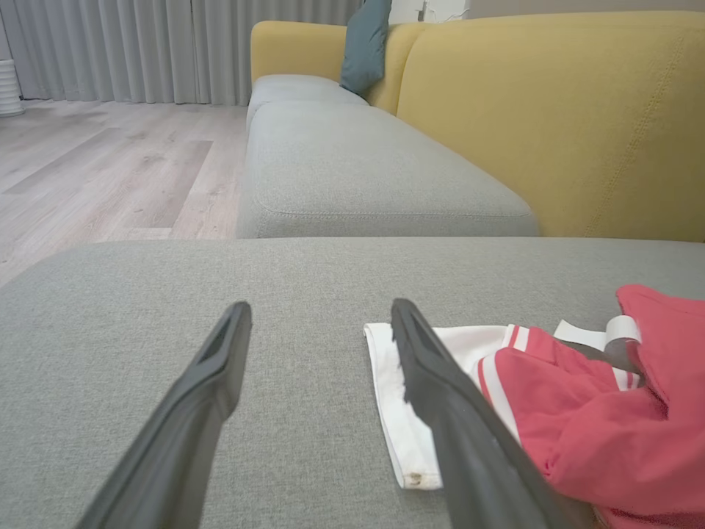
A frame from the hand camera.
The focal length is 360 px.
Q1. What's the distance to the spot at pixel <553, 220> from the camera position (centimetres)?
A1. 73.3 cm

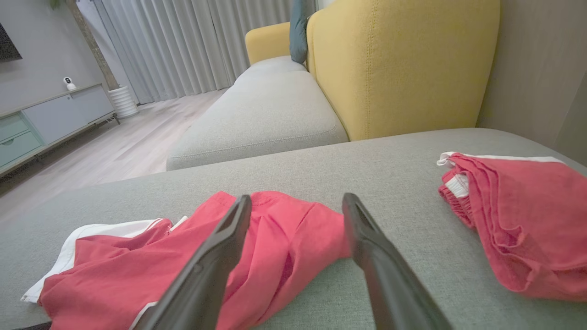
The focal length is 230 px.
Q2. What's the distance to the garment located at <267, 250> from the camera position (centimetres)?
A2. 18.9 cm

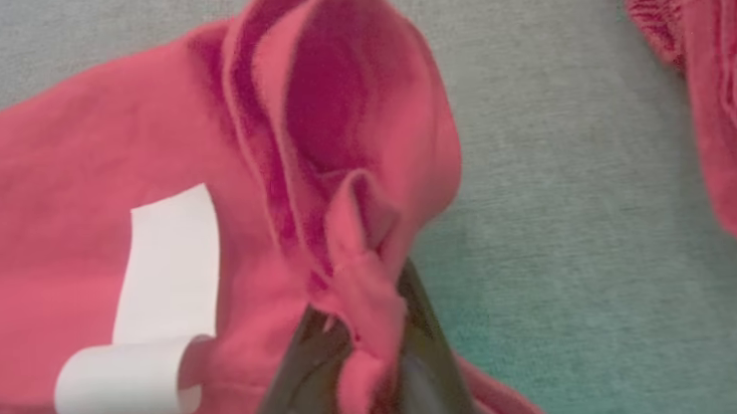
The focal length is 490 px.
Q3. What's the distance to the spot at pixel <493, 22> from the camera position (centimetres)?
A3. 19.7 cm

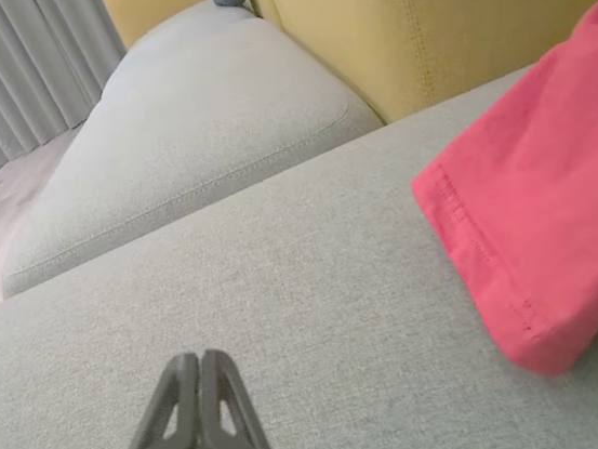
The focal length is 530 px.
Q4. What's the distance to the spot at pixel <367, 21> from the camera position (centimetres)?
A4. 65.9 cm

